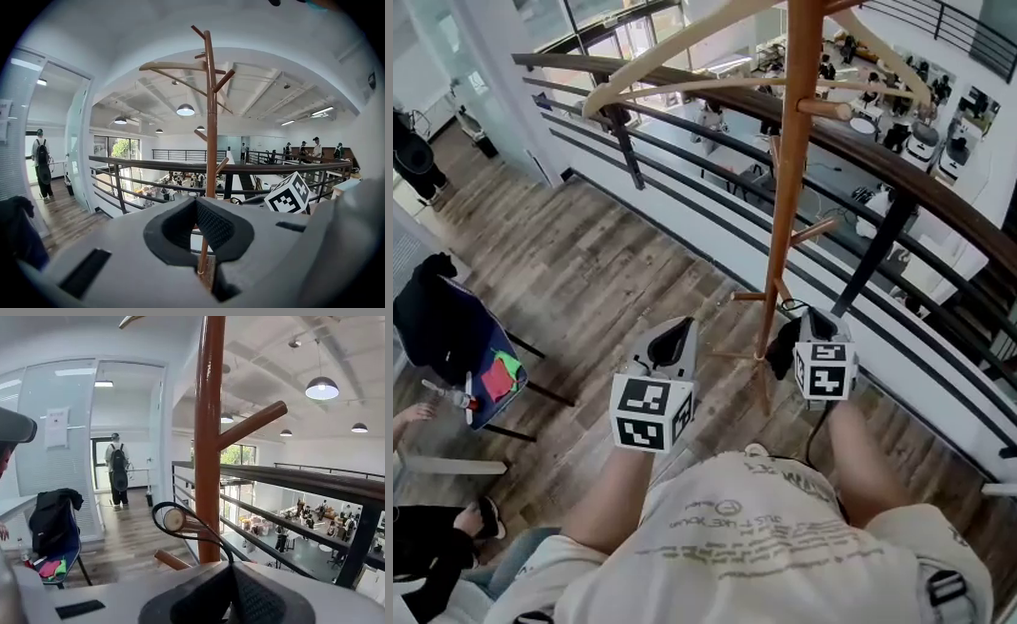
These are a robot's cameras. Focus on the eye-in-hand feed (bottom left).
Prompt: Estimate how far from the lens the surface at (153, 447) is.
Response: about 2.66 m

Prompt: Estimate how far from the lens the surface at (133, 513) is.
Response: about 3.00 m

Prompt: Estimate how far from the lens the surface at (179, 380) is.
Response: about 2.05 m

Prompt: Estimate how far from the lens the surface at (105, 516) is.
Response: about 2.82 m

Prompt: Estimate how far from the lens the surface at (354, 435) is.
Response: about 2.99 m

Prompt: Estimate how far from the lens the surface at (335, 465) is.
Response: about 3.78 m

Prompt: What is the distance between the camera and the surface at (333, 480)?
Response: about 0.28 m

